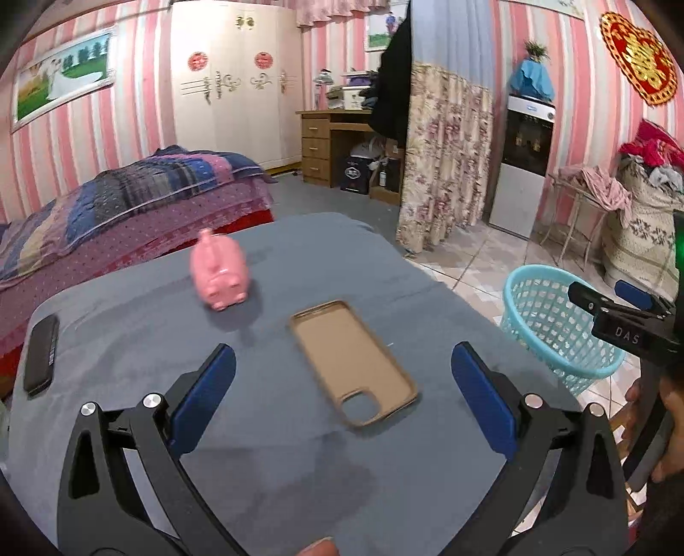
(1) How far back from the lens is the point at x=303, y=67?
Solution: 245.9 cm
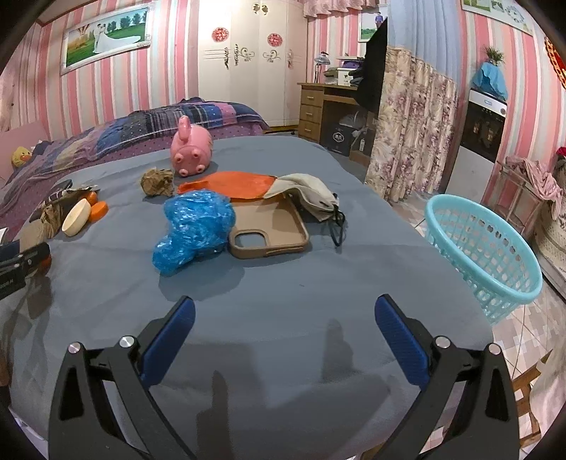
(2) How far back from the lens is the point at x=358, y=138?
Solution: 193.8 cm
